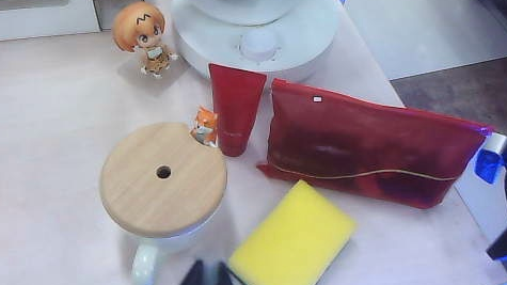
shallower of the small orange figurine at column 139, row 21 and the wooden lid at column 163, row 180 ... the wooden lid
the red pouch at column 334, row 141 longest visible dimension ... 0.19 meters
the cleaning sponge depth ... 0.42 meters
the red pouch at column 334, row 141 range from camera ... 0.47 meters
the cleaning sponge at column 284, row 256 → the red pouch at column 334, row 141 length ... 0.12 meters
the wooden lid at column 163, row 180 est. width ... 0.10 meters
